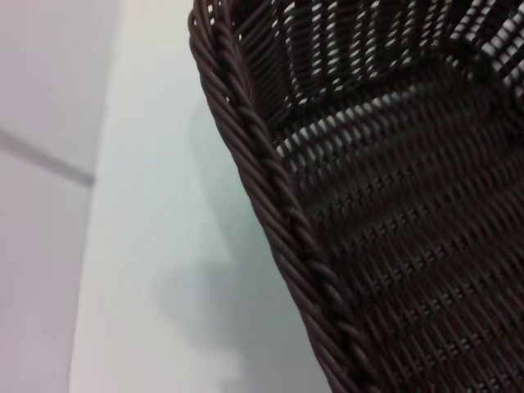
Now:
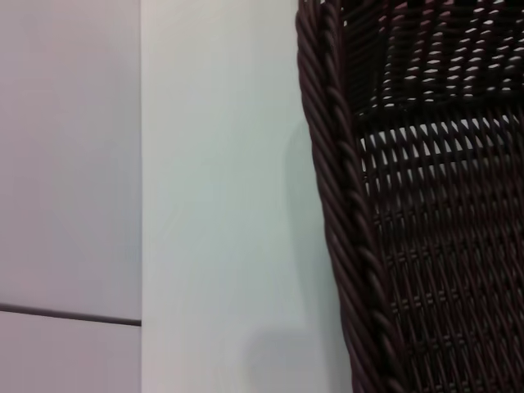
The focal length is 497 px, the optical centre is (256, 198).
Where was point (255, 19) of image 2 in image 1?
out of view
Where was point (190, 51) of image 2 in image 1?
out of view
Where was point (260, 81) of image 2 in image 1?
out of view
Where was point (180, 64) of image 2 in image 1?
out of view
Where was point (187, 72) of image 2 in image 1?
out of view
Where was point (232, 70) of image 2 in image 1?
out of view
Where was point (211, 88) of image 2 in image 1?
out of view
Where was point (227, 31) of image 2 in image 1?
out of view
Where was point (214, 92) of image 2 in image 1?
out of view
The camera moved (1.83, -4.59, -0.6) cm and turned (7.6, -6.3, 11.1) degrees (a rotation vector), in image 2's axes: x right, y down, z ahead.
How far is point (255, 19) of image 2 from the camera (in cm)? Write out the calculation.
Same point in image 1: out of view, so can't triangulate
Estimated depth ~ 43.0 cm
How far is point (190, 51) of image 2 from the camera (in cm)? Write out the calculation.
Same point in image 1: out of view, so can't triangulate
Estimated depth ~ 42.9 cm
